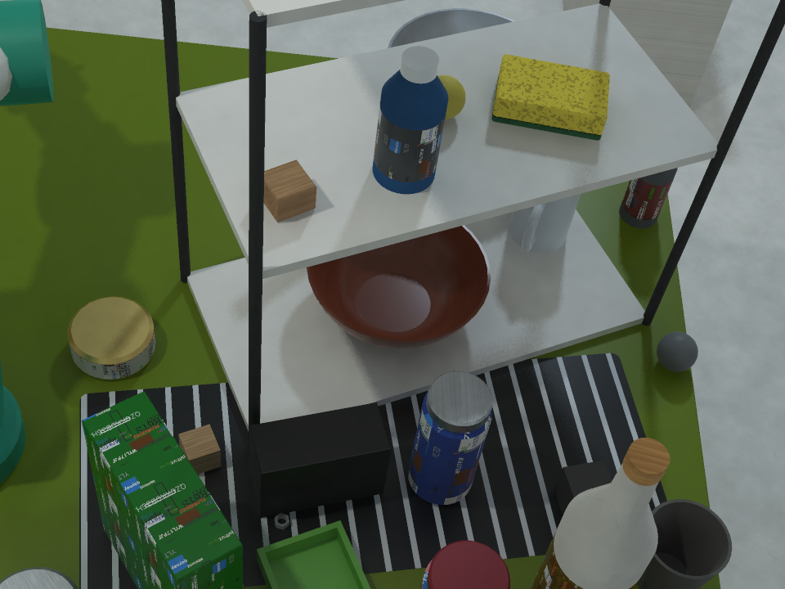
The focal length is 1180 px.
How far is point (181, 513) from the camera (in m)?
0.901
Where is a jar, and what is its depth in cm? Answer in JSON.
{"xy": [450, 437], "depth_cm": 104.1}
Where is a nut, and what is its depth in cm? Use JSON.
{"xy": [280, 517], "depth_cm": 111.4}
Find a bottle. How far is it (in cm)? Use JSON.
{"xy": [410, 123], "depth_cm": 95.7}
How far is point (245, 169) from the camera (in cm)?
102.2
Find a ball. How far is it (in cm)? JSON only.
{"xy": [677, 352], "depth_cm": 123.8}
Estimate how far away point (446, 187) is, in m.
1.032
